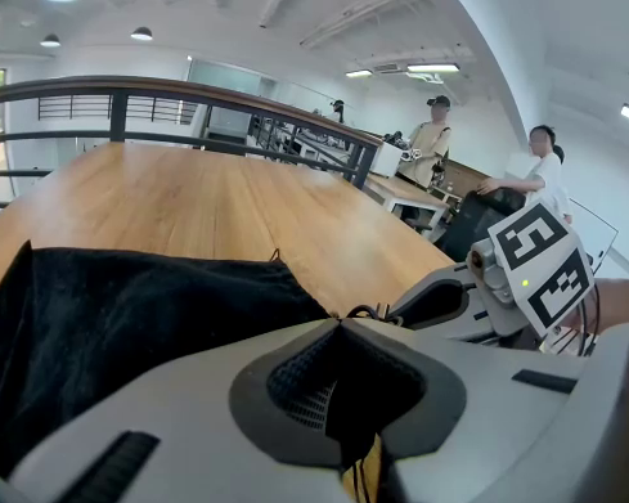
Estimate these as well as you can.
Question: Say the depth of the spot at pixel 390,207. (in cm) Round it. Spell it out.
Answer: one hundred fourteen centimetres

Question: Say the depth of the spot at pixel 308,287. (in cm) Round it. Spell it out.
Answer: twenty-six centimetres

Question: Say the depth of the spot at pixel 311,254. (in cm) Round it. Spell it out.
Answer: thirty-two centimetres

Question: Say the depth of the spot at pixel 236,84. (in cm) Round it. Spell it out.
Answer: four hundred four centimetres

Question: Say the depth of the spot at pixel 319,50. (in cm) Round it. Spell it out.
Answer: three hundred seventy-eight centimetres

Question: Say the depth of the spot at pixel 458,245. (in cm) Round it. Spell it out.
Answer: one hundred six centimetres

Question: Depth to the spot at pixel 340,70, please. (in cm) Round it. Spell it out.
Answer: four hundred twenty-two centimetres

Question: Based on this photo, what's the distance between the spot at pixel 308,287 and the spot at pixel 458,245 (cm)? Round it. Spell it out.
Answer: one hundred twenty-three centimetres

